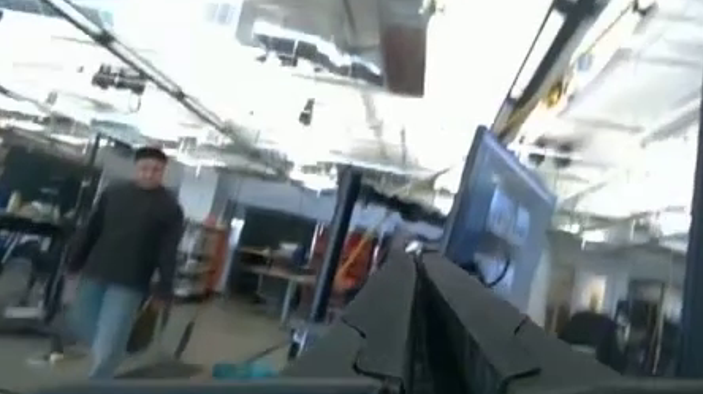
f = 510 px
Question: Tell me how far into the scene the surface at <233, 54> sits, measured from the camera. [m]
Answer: The distance between the camera and the surface at <233, 54> comes out to 5.07 m.

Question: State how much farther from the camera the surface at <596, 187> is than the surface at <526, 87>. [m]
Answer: The distance from the camera to the surface at <596, 187> minus the distance to the surface at <526, 87> comes out to 0.78 m.

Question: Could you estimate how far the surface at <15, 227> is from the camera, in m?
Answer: From the lens, the surface at <15, 227> is about 5.81 m away.

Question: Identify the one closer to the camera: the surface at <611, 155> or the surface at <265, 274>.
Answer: Measured from the camera, the closer of the surface at <611, 155> and the surface at <265, 274> is the surface at <611, 155>.

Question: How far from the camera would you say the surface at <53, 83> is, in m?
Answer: From where the picture was taken, the surface at <53, 83> is about 5.90 m away.

